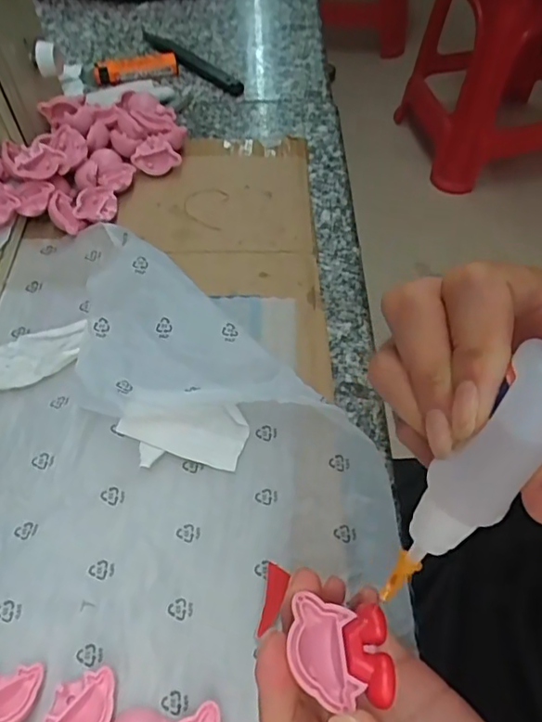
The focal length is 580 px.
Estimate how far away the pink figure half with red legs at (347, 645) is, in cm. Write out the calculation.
Edges: (337, 604), (337, 714)
Physical size parallel to the image plane ≈ 3.6 cm
Size in pixels = 714 − 604 = 110 px
Depth = focal length × physical size ÷ size in pixels = 580 × 3.6 ÷ 110 = 19.0 cm
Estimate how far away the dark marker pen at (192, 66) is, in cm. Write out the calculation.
Edges: (142, 31), (242, 92)
Physical size parallel to the image plane ≈ 11.2 cm
Size in pixels = √((242 − 142)² + (92 − 31)²) = 117 px
Depth = focal length × physical size ÷ size in pixels = 580 × 11.2 ÷ 117 = 55.5 cm
